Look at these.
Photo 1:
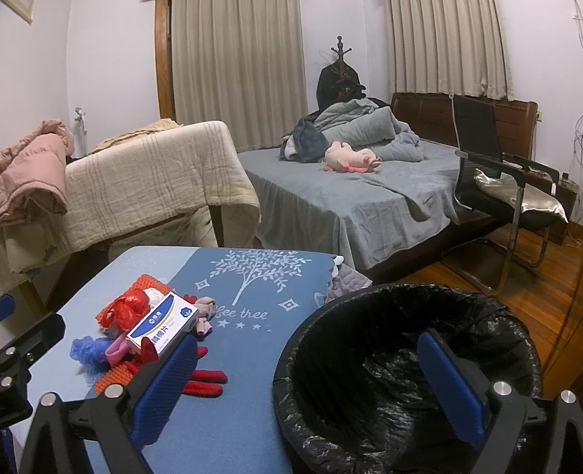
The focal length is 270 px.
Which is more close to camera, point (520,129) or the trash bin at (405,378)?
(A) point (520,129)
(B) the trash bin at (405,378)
B
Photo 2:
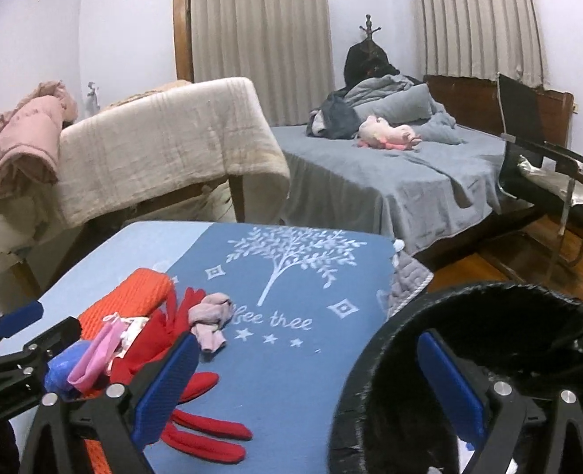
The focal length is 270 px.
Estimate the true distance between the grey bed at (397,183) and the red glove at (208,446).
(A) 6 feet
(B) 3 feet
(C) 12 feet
B
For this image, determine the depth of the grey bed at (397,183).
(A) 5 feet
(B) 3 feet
B
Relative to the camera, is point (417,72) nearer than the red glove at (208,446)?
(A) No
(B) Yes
A
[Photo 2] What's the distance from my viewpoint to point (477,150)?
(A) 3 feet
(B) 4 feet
B
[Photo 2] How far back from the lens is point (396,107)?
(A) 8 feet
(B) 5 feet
B
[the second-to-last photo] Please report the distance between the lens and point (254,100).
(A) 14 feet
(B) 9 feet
B
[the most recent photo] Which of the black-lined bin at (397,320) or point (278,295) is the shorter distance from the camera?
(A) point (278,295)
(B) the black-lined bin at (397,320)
B
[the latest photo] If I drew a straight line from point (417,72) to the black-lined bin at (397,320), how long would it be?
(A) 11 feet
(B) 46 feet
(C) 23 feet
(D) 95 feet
A
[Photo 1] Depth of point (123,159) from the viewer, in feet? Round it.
2 feet
